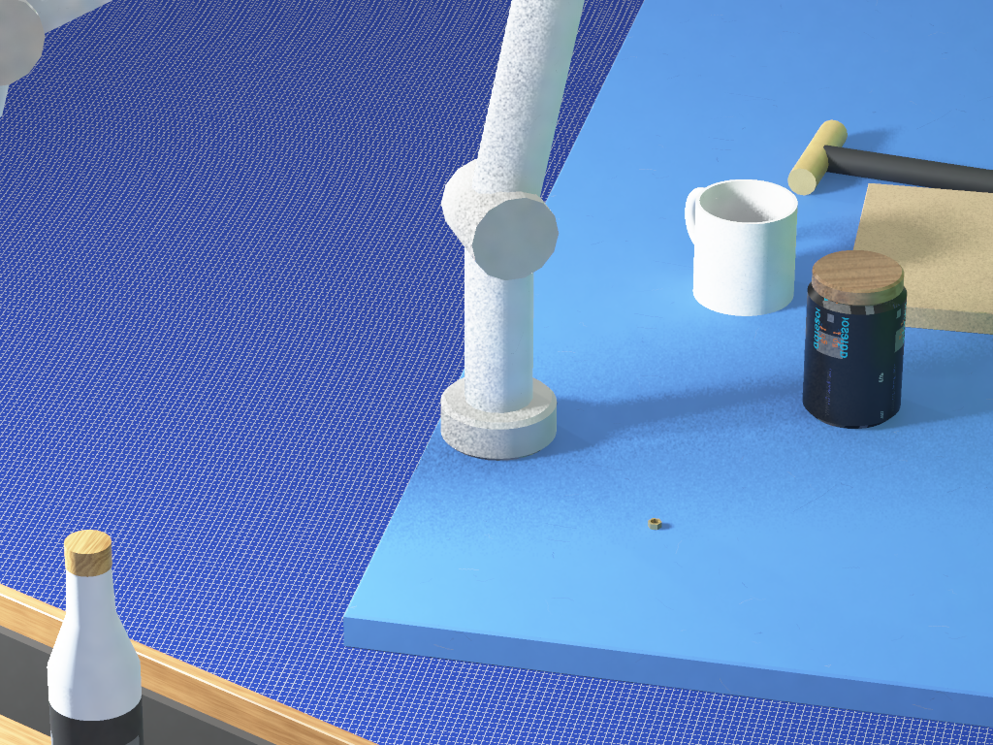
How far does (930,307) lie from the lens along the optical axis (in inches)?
140.31

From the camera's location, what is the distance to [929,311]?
3564mm

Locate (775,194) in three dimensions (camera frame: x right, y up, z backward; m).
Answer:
(0.241, 0.154, -3.620)

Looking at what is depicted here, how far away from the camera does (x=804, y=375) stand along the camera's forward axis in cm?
343.1

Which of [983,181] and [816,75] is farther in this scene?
[816,75]

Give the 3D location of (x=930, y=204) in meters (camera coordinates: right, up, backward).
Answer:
(0.388, 0.150, -3.738)

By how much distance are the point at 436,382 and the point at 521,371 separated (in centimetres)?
166.2

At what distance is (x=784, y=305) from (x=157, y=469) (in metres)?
1.39

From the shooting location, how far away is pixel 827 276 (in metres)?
3.38

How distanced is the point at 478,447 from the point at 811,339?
0.29 metres

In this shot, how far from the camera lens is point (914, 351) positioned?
3.54 metres

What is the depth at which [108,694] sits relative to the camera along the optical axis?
268.0 centimetres

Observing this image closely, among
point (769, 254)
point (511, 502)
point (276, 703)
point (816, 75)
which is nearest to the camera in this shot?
point (276, 703)

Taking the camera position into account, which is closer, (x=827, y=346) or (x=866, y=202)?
(x=827, y=346)

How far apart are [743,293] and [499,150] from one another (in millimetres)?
394

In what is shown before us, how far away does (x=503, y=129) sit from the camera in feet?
10.69

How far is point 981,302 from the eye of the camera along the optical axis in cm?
357.2

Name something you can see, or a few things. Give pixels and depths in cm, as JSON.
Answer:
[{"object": "hammer", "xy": [879, 166], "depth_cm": 381.1}]
